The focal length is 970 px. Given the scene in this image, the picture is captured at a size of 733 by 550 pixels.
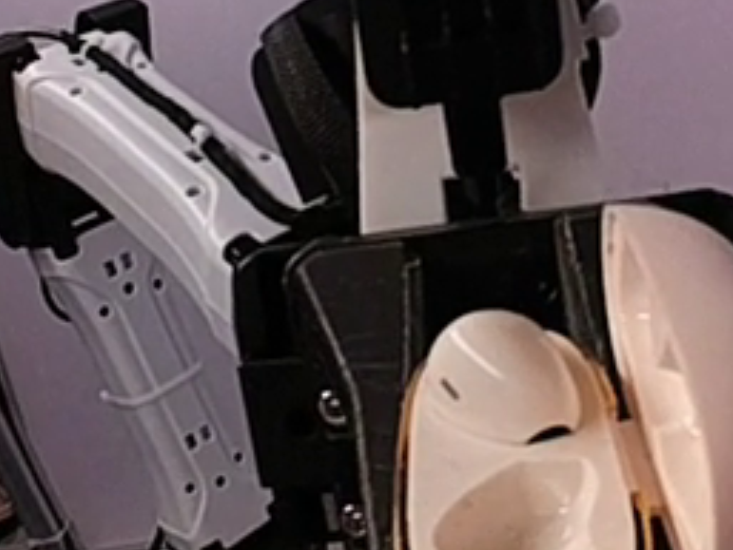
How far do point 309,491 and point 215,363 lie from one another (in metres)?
0.35

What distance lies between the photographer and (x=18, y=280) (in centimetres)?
76.6

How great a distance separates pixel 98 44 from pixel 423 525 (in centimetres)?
39.8

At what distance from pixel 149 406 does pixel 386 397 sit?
0.41 metres

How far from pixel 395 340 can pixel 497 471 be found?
5.3 cm

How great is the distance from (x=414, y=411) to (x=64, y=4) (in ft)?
2.17

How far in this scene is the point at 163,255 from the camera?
37.5 centimetres

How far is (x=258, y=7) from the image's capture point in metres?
0.68

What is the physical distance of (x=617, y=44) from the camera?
0.68 metres

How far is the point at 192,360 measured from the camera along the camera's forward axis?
1.735ft

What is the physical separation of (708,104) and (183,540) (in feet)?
1.57

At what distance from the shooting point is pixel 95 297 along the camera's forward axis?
50.0cm

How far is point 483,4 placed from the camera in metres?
0.16

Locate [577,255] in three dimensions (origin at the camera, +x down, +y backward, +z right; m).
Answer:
(-0.003, -0.153, 0.033)

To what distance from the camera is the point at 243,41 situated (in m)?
0.69

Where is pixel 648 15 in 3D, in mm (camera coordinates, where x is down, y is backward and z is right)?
(-187, -666, 204)

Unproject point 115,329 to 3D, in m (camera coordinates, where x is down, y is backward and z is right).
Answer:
(0.030, -0.506, -0.133)

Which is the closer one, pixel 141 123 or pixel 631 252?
pixel 631 252

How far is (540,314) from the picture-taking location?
16.7cm
